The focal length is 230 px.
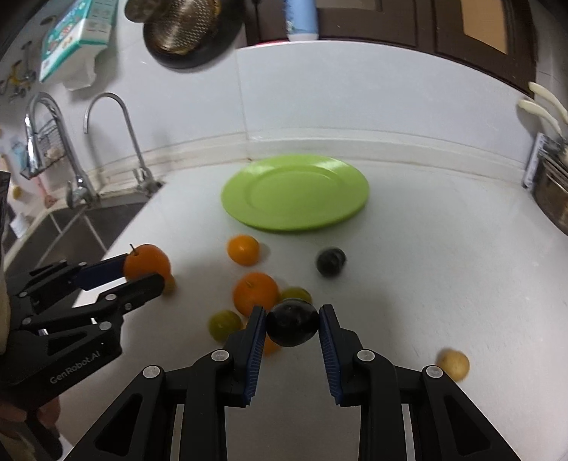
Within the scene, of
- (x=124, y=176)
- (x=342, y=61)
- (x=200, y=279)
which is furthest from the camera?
(x=124, y=176)

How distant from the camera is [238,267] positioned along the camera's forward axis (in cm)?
24.9

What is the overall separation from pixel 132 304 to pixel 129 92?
21.68 inches

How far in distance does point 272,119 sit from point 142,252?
379 mm

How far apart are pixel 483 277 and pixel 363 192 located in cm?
19.6

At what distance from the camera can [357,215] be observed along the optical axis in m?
0.300

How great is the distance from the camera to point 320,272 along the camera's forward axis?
231 millimetres

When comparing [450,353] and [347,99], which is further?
[347,99]

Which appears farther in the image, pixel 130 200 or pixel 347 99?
pixel 130 200

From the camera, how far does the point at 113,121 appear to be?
445 millimetres

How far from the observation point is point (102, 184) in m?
0.560

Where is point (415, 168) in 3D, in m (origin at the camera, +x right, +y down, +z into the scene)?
(0.264, -0.131, 0.407)

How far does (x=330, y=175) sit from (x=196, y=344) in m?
0.312

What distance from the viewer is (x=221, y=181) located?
41.9 centimetres

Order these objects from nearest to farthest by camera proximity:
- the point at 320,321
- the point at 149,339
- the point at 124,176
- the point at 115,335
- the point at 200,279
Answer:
the point at 115,335 < the point at 320,321 < the point at 149,339 < the point at 200,279 < the point at 124,176

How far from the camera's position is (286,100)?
1.317 feet

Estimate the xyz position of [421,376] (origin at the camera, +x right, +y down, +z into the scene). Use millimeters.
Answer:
(49, 51, 60)

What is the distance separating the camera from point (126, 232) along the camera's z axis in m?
0.333

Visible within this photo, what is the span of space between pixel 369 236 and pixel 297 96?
0.302 m

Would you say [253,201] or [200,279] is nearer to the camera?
[200,279]

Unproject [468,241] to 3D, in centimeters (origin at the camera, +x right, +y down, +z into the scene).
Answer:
(24.6, 1.0, 24.1)

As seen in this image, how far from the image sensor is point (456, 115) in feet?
1.117

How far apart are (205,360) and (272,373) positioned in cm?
10.9
